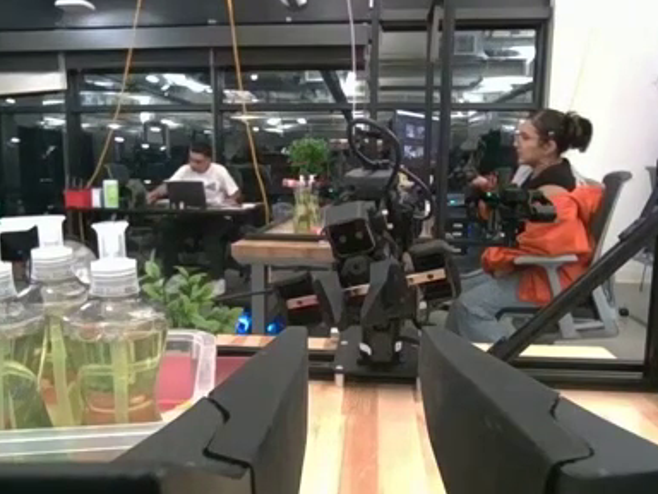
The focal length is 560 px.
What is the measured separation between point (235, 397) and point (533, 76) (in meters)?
4.460

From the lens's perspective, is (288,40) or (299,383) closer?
(299,383)

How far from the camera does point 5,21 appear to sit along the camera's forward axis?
4.284 metres

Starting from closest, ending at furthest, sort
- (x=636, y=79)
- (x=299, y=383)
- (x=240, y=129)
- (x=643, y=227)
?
(x=299, y=383) < (x=643, y=227) < (x=636, y=79) < (x=240, y=129)

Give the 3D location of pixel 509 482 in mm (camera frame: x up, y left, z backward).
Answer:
(-29, -22, -68)

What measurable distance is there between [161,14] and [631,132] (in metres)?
3.362

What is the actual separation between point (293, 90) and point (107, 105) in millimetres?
1470

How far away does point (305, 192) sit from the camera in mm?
2354

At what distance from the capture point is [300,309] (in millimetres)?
588

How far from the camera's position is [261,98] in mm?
4073

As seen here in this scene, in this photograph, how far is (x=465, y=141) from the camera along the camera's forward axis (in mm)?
4199

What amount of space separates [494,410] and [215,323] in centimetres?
60.5

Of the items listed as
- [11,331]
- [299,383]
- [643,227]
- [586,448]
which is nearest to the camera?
[586,448]

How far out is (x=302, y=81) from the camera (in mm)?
4023

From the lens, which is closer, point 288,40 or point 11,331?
point 11,331

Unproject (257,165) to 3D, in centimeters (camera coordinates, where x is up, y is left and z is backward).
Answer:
(59.5, 52.5, -408.2)

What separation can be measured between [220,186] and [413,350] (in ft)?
10.639

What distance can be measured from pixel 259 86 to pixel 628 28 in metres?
2.486

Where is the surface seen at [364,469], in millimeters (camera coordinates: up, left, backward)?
(-211, -33, -524)

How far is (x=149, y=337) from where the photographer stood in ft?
1.028

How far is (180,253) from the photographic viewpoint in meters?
3.912

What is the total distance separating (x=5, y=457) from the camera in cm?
25.7

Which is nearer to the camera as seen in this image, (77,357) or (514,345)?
(77,357)
